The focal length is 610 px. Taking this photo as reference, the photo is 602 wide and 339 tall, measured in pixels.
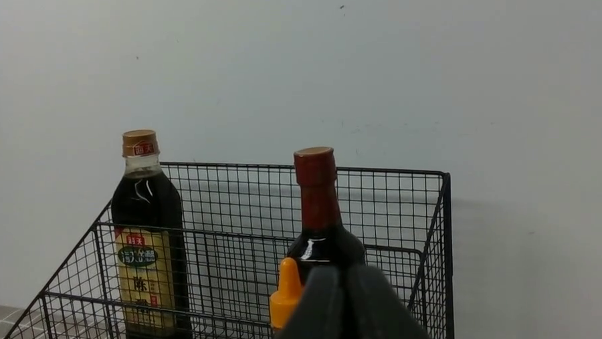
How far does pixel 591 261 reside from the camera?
22.16 inches

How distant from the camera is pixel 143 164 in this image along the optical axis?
0.626 m

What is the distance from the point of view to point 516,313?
2.001 ft

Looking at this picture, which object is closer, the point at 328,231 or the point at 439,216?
the point at 328,231

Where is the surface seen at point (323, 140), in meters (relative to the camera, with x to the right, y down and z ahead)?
(0.024, -0.031, 0.643)

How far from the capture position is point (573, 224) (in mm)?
560

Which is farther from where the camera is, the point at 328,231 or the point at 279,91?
the point at 279,91

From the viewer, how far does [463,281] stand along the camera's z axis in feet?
2.043

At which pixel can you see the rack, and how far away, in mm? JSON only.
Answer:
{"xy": [379, 203], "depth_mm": 637}

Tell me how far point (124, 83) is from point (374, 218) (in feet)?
1.114

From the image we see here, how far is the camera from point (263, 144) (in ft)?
2.217

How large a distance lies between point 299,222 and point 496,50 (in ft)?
0.927

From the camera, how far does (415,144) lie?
601 mm

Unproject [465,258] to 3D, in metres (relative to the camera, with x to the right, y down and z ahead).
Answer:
(0.167, 0.091, 0.615)

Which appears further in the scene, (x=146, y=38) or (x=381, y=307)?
(x=146, y=38)

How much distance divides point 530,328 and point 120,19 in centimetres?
56.1

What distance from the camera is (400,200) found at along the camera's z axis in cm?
62.6

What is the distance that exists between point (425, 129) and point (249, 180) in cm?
21.5
